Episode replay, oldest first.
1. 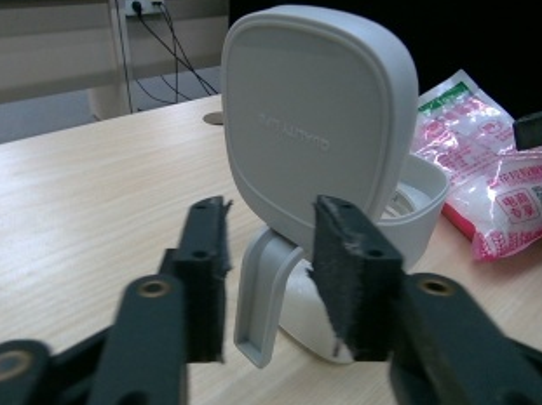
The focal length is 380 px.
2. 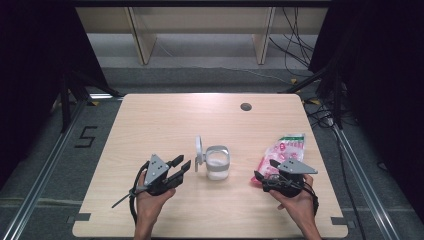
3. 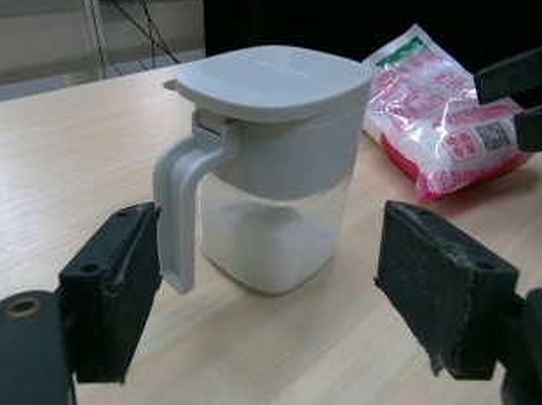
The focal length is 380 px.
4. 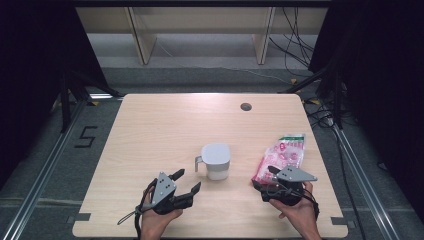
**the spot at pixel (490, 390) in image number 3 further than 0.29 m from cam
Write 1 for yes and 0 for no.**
0

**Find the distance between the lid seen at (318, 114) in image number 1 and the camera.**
0.122 m

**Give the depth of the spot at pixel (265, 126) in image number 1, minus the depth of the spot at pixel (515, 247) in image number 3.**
-0.125 m

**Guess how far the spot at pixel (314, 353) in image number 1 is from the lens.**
0.221 m

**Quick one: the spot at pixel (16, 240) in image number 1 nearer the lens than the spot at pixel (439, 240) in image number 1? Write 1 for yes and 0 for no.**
1

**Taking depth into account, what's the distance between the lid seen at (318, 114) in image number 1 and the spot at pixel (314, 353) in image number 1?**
0.153 m

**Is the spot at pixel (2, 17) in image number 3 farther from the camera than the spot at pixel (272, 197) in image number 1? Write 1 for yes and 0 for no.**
1

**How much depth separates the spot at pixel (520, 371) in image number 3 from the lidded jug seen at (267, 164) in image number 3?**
0.095 m

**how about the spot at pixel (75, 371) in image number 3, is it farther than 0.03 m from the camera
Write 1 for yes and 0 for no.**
1

